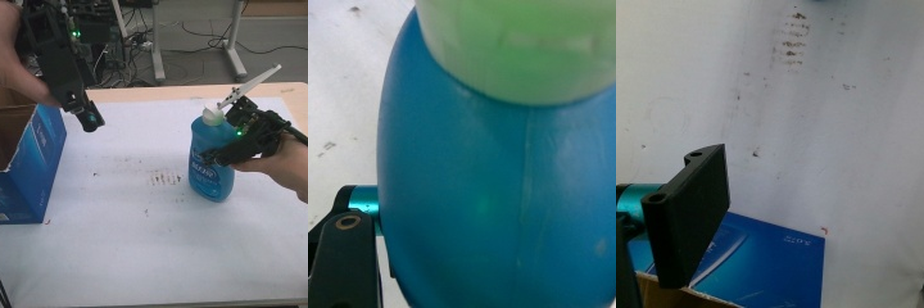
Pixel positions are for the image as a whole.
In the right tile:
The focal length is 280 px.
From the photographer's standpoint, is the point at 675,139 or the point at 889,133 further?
the point at 675,139

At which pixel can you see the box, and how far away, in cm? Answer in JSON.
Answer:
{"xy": [758, 263], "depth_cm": 28.7}

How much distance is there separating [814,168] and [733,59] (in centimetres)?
17.2

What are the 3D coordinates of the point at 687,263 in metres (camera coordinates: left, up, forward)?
(0.022, -0.030, 0.079)

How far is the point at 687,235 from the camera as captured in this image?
3.13 inches

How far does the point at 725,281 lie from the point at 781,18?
0.979ft

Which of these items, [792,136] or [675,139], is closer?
[792,136]

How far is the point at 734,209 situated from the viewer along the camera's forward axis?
38.7 centimetres

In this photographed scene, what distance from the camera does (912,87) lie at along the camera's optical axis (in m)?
0.318

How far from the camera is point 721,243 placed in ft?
1.038

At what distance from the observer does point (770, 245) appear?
0.324 metres

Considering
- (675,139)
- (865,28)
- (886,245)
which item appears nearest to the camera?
(865,28)

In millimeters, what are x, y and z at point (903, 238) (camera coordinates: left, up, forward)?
(-173, -110, 342)

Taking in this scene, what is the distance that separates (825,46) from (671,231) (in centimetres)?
31.6

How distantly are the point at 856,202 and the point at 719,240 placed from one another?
0.569 ft

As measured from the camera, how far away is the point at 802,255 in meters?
0.311

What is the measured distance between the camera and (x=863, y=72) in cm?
32.9

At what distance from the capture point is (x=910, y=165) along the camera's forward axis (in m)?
0.329
